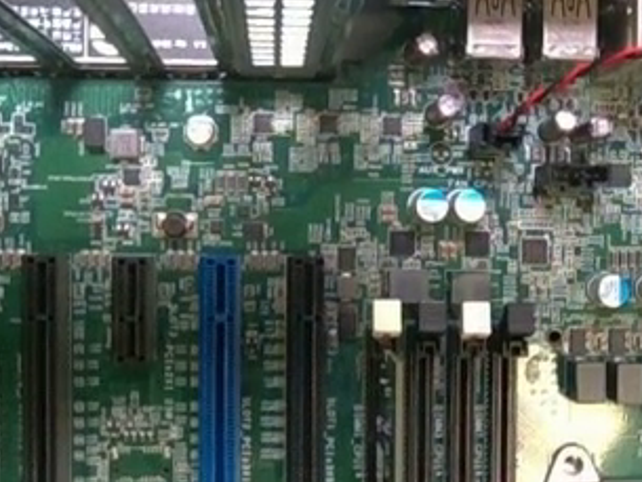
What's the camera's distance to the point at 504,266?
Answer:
About 8 inches.
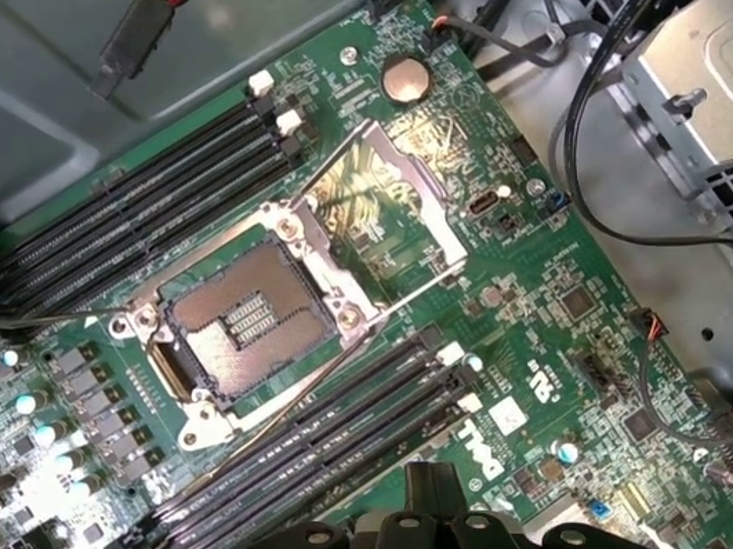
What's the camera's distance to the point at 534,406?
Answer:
About 9 inches.
